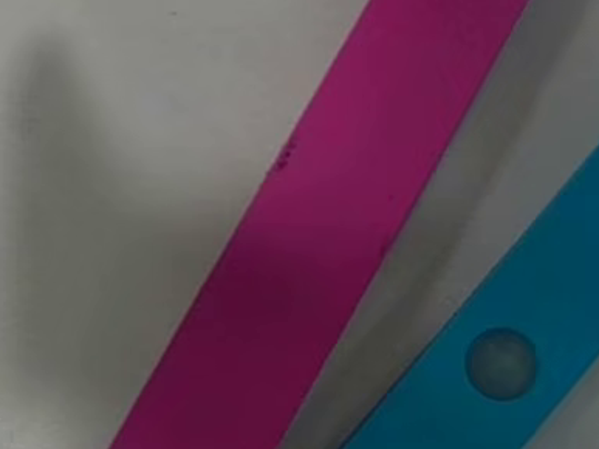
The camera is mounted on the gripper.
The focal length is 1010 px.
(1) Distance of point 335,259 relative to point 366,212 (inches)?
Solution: 0.3 inches.
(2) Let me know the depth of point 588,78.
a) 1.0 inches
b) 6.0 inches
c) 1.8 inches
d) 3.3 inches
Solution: b
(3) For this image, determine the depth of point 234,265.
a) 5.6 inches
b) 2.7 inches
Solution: a
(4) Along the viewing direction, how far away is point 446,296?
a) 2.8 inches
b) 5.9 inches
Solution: b
